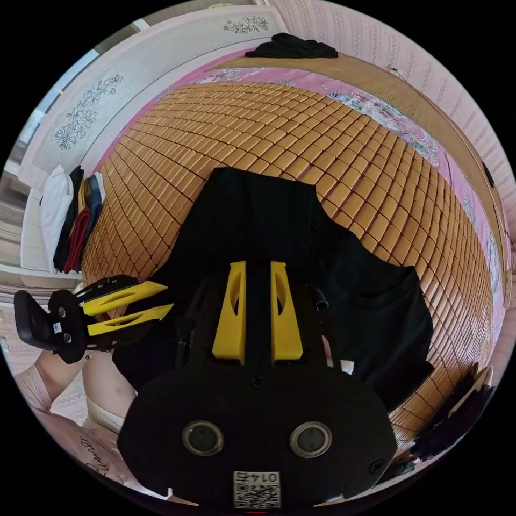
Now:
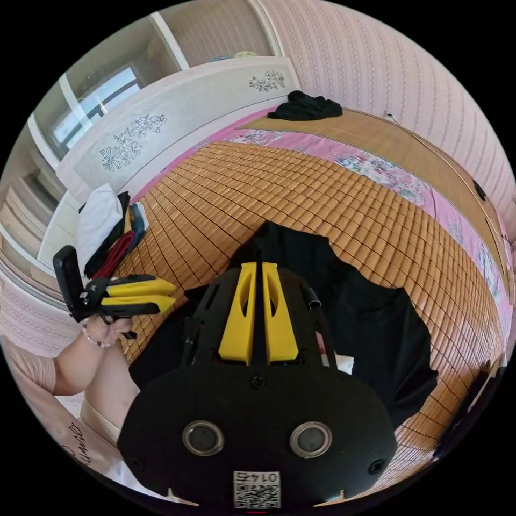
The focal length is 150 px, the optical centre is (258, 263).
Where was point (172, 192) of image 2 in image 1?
[128, 151]
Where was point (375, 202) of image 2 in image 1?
[382, 149]
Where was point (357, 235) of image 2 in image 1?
[359, 188]
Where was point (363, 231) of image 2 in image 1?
[367, 183]
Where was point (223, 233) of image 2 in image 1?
[174, 190]
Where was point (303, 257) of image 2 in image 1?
[278, 217]
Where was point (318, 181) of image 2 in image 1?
[304, 115]
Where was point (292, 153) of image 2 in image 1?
[271, 86]
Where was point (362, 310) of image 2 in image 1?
[358, 295]
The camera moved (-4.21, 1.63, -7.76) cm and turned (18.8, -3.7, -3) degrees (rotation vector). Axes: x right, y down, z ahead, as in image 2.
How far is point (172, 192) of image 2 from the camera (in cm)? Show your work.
In image 1: (128, 151)
Lens distortion: too large to triangulate
Depth ≈ 49.1 cm
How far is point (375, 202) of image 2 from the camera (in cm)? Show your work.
In image 1: (382, 149)
Lens distortion: too large to triangulate
Depth ≈ 27.9 cm
